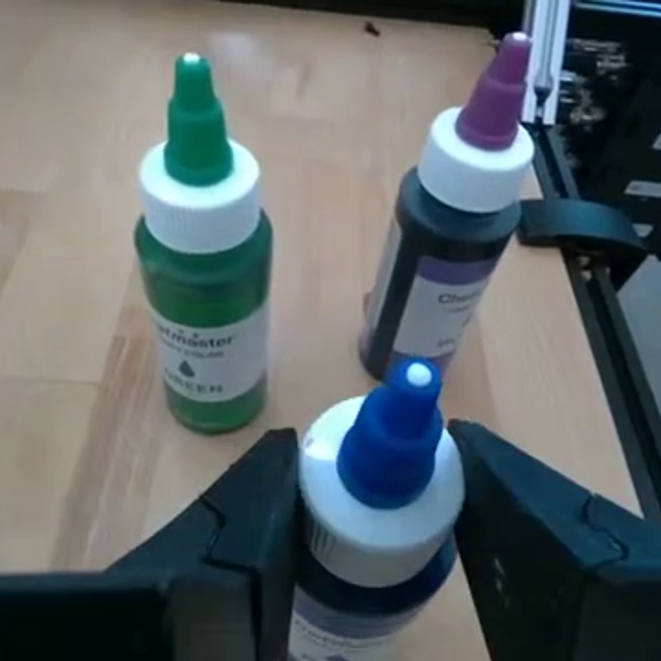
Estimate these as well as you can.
[request] Hit the green bottle at (202, 276) sideways toward the farthest side edge of the frame. Which way is that, left or right?
[reply] right
[request] If the green bottle at (202, 276) were picked up and set down right beside the blue bottle at (377, 505), would it have moved mostly toward the camera or away from the camera?
[reply] toward the camera
[request] If the robot must leave behind whichever item appears nearer the top of the photo, which of the blue bottle at (377, 505) or the green bottle at (202, 276) does it take?
[reply] the blue bottle
[request] If the green bottle at (202, 276) and the blue bottle at (377, 505) were accidentally swapped, on which side of the blue bottle at (377, 505) would the green bottle at (202, 276) then be, left or right?
[reply] right
[request] If this image were a map with north pointing up, which of the green bottle at (202, 276) or the blue bottle at (377, 505) would lie further north?
[reply] the green bottle
